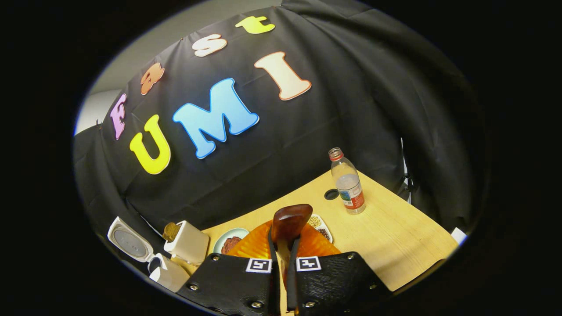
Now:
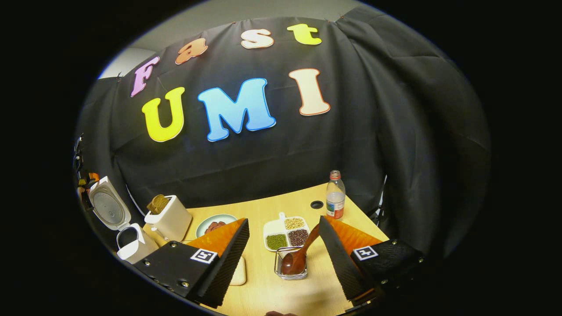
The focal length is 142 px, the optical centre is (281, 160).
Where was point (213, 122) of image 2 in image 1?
[196, 138]
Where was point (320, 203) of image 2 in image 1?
[336, 192]
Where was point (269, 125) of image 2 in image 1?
[253, 122]
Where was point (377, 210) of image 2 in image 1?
[405, 180]
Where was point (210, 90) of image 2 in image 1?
[182, 107]
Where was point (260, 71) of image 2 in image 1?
[224, 73]
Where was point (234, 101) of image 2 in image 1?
[208, 110]
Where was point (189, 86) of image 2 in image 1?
[161, 111]
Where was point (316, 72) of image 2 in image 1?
[281, 54]
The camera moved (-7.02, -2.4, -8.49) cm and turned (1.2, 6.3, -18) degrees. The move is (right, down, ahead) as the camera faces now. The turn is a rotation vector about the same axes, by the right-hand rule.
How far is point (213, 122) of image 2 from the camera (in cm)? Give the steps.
Match in image 1: (196, 138)
Lens distortion: too large to triangulate
Depth by eye ~ 63.2 cm
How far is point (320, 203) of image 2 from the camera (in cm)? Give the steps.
Match in image 1: (336, 192)
Lens distortion: too large to triangulate
Depth by eye ~ 54.5 cm
